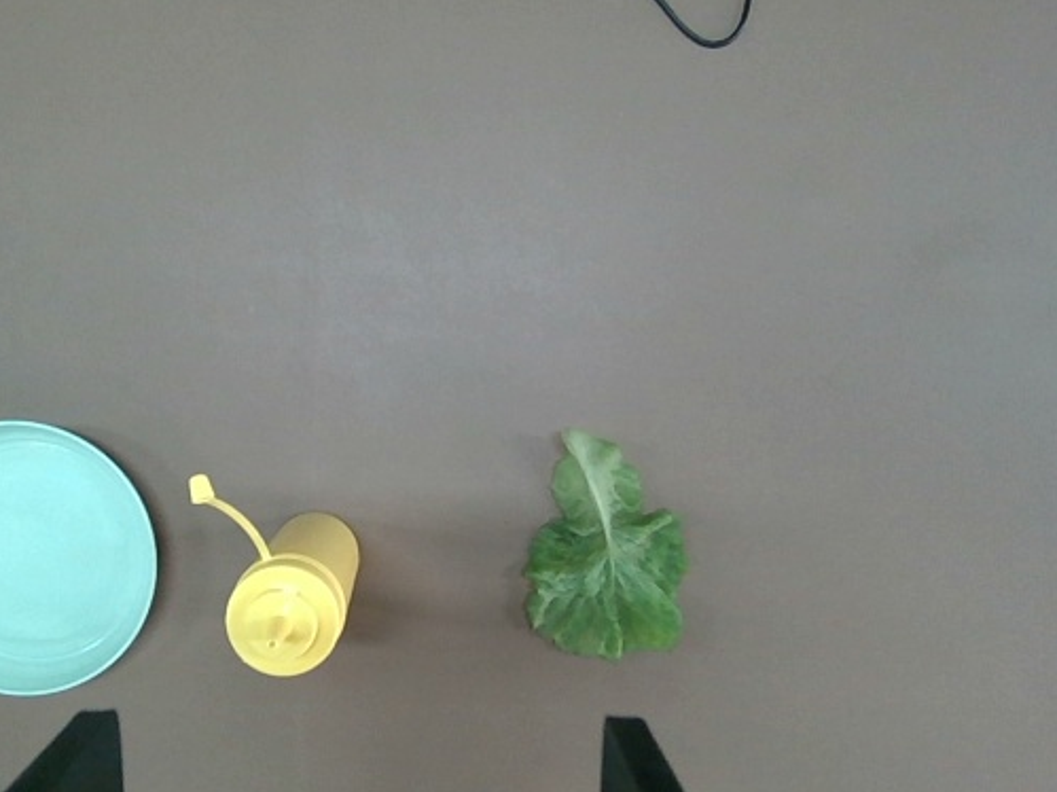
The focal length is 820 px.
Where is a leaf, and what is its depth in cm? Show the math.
Pixel: (604, 568)
Edge pixels: (599, 655), (613, 443)
Apparent size = √((613 - 599)² + (655 - 443)²) = 212 px
Real size ≈ 15.5 cm
Depth = focal length × real size / apparent size = 820 × 15.5 / 212 = 60.0 cm
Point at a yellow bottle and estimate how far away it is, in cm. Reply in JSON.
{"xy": [289, 604], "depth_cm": 43.2}
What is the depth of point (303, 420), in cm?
59.3
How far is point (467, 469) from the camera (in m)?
0.594
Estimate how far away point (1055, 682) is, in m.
0.600
